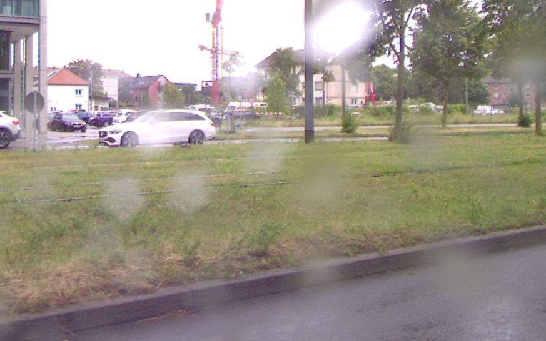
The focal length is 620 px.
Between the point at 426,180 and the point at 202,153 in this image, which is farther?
the point at 202,153

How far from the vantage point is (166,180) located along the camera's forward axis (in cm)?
1031

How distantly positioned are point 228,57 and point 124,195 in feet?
89.6

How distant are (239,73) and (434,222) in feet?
95.5

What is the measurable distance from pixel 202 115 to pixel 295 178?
13856mm

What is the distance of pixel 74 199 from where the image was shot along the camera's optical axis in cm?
785

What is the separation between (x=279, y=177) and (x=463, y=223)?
445cm

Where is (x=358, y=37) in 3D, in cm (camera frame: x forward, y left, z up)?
(3927, -519, 797)

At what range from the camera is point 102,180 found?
10049mm

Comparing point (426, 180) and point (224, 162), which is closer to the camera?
point (426, 180)

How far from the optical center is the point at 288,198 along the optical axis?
8992 millimetres

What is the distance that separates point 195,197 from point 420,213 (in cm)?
297

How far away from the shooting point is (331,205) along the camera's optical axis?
8520mm

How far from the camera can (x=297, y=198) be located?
9.00 meters

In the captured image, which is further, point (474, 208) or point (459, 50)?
point (459, 50)

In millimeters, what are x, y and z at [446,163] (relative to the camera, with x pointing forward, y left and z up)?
(13909, -3542, 185)

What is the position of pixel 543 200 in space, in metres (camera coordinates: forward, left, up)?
(8.46, -3.26, -0.32)

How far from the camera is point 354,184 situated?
35.2 ft

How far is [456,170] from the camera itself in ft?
42.7

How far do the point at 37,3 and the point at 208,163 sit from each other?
3051 centimetres

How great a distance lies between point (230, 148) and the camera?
1737cm

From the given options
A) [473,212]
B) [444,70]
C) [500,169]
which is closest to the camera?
[473,212]

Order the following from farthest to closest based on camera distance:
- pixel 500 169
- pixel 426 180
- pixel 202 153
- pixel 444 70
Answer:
pixel 444 70, pixel 202 153, pixel 500 169, pixel 426 180
